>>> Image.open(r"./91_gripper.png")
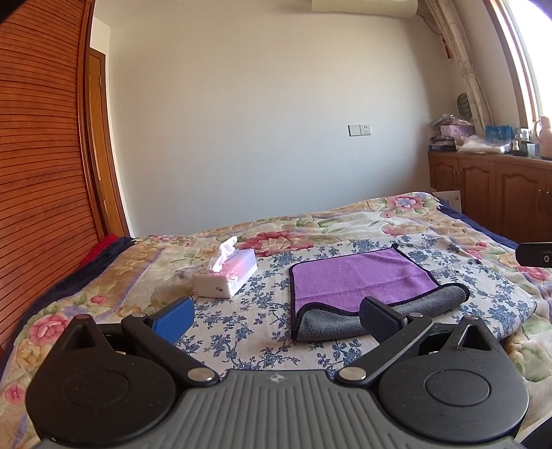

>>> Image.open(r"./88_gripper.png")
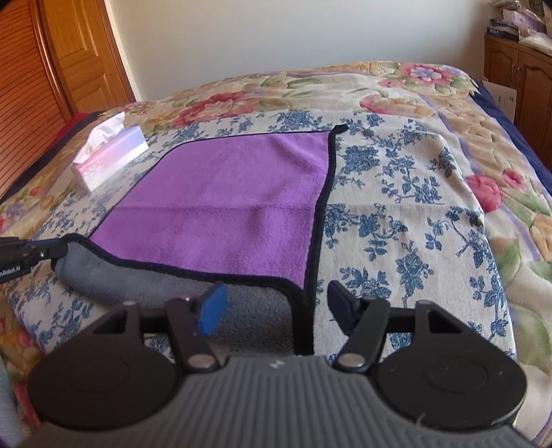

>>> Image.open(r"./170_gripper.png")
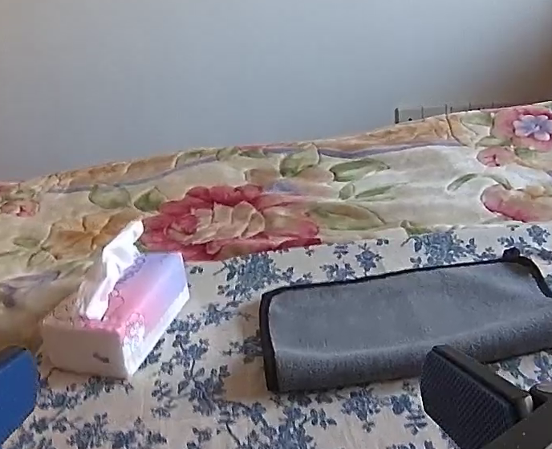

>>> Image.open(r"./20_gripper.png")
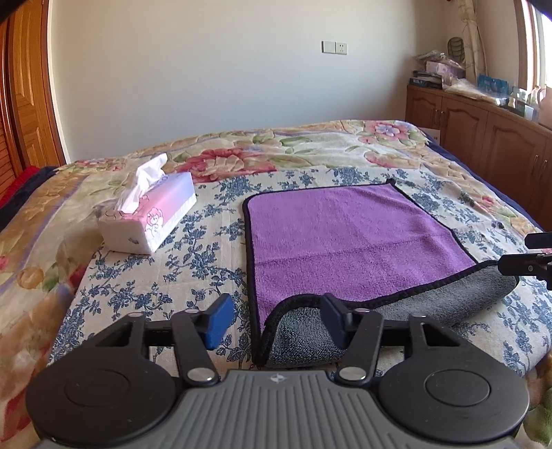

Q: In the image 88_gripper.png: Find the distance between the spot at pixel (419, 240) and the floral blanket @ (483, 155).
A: approx 24.5 cm
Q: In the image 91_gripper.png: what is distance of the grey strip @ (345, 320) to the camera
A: Depth: 34.0 cm.
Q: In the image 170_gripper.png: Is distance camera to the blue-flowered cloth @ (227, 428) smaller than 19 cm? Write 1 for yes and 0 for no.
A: 0
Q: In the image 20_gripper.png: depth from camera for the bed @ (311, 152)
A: About 64.9 cm from the camera.
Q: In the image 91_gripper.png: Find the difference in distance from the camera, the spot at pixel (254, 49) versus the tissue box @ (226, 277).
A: Around 93.0 cm, I think.
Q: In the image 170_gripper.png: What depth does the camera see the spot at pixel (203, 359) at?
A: It's roughly 50.8 cm from the lens.
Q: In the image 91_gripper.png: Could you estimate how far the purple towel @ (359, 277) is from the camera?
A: Depth: 48.4 cm.
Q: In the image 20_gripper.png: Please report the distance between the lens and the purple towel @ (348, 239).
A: The camera is 29.3 cm from the purple towel @ (348, 239).
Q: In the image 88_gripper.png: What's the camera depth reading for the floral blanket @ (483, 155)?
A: I'd say 27.4 cm.
